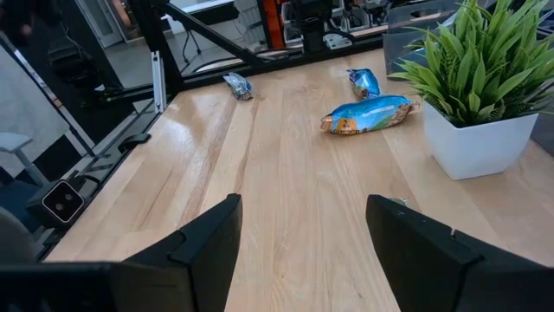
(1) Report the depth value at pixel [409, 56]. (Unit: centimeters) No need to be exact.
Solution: 47 cm
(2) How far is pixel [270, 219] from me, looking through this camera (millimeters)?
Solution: 297 mm
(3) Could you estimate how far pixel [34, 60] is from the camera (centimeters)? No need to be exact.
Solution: 217 cm
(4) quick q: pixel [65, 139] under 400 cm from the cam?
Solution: yes
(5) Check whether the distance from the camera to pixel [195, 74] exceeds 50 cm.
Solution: yes
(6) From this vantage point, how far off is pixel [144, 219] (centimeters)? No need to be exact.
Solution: 34 cm
